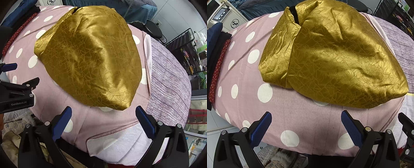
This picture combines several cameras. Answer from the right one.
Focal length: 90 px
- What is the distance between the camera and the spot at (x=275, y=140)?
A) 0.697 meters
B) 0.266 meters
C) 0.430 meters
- B) 0.266 meters
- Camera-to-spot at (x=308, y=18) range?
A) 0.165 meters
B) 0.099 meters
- A) 0.165 meters
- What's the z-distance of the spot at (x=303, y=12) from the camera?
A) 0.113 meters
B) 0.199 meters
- B) 0.199 meters
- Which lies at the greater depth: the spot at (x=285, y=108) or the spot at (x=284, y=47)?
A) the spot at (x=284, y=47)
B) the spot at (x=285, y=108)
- B) the spot at (x=285, y=108)
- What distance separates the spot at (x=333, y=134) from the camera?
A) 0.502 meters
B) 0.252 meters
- B) 0.252 meters
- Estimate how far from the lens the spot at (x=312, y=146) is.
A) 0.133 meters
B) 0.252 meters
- B) 0.252 meters
